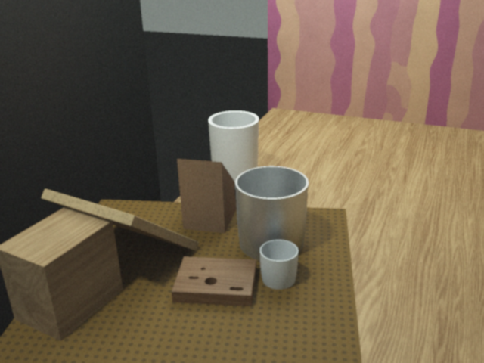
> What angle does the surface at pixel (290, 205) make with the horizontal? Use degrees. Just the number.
90
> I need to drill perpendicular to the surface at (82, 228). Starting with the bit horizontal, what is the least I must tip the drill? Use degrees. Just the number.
90
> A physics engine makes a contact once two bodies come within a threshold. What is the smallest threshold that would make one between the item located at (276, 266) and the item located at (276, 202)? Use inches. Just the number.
0.5
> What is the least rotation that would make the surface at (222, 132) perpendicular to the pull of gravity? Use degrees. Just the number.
89
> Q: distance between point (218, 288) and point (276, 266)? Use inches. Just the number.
2.9
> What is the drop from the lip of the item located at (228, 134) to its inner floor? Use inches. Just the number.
4.3
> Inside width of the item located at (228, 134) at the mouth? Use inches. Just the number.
3.0
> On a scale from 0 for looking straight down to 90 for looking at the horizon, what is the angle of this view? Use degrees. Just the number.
63
